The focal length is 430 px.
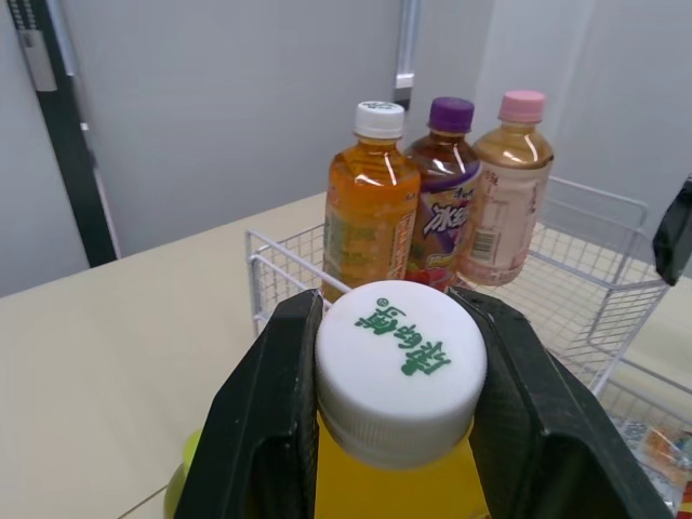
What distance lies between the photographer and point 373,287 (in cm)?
9.1

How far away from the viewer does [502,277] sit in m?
0.352

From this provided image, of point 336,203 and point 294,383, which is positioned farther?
point 336,203

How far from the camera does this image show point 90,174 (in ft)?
2.252

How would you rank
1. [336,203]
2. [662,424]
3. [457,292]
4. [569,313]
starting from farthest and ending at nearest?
[569,313], [662,424], [336,203], [457,292]

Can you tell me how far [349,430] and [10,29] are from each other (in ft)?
2.407

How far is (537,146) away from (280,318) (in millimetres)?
281

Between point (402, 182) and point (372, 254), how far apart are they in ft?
0.165

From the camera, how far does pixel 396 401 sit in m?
0.070

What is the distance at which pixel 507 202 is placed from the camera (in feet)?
1.035

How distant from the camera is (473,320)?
82 millimetres

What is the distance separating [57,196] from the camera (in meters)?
0.671

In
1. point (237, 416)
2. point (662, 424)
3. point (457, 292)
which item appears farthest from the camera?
point (662, 424)

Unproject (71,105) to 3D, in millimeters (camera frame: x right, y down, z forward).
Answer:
(-417, -233, 623)

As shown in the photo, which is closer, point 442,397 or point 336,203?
point 442,397

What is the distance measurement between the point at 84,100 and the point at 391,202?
643 mm

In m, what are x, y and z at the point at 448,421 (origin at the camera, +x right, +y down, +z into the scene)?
(0.016, 0.026, 0.070)

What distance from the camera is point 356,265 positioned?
10.85 inches

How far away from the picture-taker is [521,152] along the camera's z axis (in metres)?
0.302

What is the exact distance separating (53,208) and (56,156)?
0.086 m

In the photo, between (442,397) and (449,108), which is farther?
(449,108)

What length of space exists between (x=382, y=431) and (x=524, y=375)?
2.5 centimetres

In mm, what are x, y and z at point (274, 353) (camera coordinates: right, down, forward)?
(-13, 15, 71)
